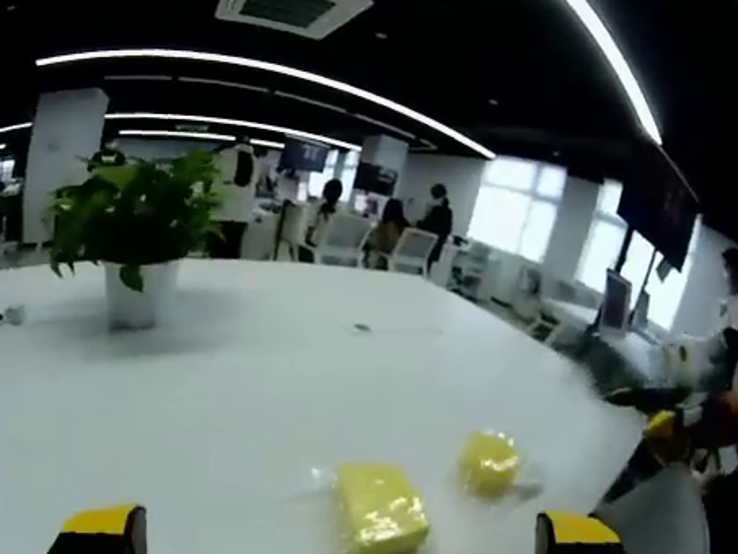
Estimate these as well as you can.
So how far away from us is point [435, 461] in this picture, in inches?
Maybe 15.2 in.

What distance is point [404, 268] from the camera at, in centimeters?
It's 339.6 cm away.

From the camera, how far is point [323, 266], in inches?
50.9 in.

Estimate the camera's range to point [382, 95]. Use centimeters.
Somewhere near 422.9 cm.

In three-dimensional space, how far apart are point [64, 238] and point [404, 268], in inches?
I get 122.8 in.

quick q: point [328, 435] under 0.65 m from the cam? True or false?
true

